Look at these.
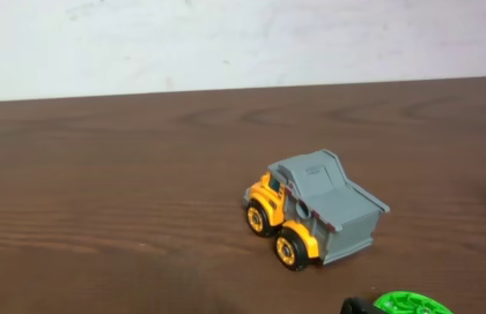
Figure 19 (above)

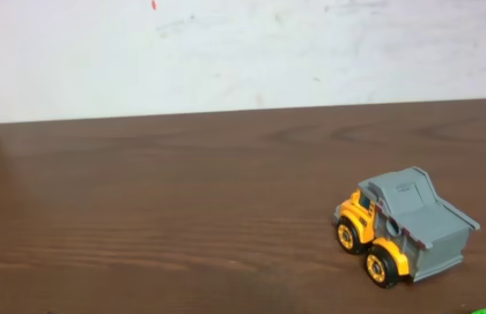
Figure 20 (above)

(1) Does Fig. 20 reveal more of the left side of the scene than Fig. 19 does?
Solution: yes
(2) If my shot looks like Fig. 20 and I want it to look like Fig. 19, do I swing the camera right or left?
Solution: right
